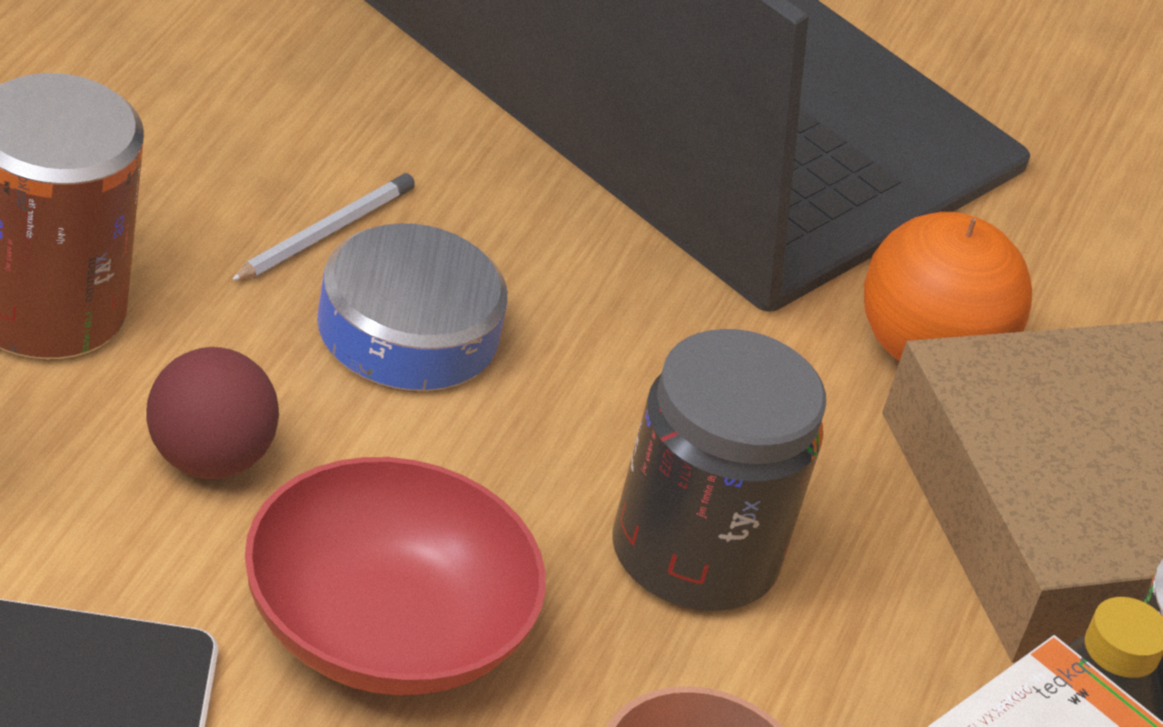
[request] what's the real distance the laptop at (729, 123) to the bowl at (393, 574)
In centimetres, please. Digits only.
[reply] 27
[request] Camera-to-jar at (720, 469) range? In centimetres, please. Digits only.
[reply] 118
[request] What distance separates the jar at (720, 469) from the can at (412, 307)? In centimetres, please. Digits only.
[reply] 19
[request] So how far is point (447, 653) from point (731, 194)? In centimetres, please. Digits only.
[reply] 29
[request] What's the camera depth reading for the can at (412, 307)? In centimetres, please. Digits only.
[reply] 130
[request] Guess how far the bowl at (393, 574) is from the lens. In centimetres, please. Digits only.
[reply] 122
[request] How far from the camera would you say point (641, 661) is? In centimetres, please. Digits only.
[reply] 122
